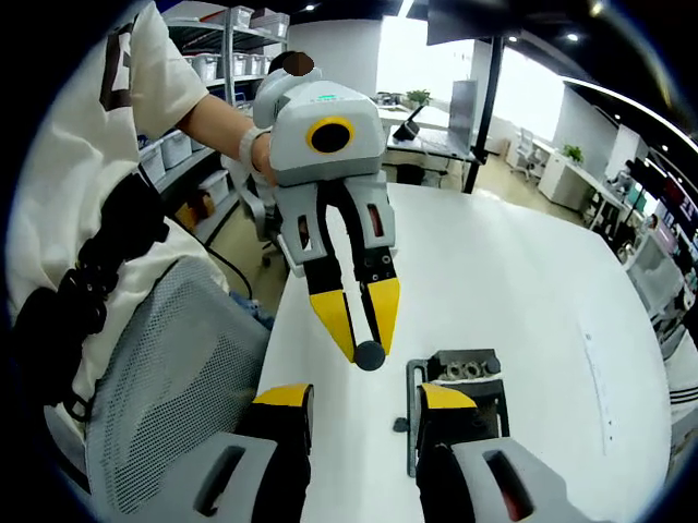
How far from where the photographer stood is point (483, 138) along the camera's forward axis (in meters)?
0.64

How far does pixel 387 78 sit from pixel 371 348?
430.4cm

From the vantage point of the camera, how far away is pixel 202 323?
217mm

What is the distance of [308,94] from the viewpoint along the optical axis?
0.329 ft

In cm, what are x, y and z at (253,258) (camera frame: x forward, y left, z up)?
(144.3, 71.1, 11.3)

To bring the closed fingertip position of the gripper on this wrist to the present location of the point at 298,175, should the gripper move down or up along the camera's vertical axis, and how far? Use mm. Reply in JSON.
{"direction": "up", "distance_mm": 128}

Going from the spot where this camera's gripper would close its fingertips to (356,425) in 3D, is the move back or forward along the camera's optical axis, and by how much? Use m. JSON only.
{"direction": "forward", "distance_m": 0.099}

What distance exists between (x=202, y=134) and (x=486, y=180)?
340.8 cm

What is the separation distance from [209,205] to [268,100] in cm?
180.5

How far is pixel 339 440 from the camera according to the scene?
21.1cm

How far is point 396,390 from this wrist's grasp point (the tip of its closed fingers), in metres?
0.16

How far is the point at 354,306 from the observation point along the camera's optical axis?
1.103 feet

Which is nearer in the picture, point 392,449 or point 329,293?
point 329,293

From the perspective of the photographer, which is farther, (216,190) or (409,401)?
(216,190)

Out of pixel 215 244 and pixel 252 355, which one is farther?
pixel 215 244

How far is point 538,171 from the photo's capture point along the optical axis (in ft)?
9.53

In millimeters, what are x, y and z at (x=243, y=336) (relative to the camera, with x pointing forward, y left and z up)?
(270, 152, -80)

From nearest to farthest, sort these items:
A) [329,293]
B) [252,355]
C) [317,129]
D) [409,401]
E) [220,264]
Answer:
1. [317,129]
2. [329,293]
3. [409,401]
4. [252,355]
5. [220,264]

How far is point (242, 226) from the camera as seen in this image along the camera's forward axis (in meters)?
1.69

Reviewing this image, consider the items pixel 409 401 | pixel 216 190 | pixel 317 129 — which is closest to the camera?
pixel 317 129

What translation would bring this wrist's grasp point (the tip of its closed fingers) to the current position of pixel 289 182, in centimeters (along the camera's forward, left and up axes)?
(1.8, 5.1, 12.5)

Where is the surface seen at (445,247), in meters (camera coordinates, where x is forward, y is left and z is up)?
(0.435, -0.172, 0.055)

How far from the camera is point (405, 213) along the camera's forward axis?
51.2 cm

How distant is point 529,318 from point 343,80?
4.23 metres

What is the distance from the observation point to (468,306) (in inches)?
13.45

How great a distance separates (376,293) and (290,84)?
0.481 feet

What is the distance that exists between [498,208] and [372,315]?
63.6cm
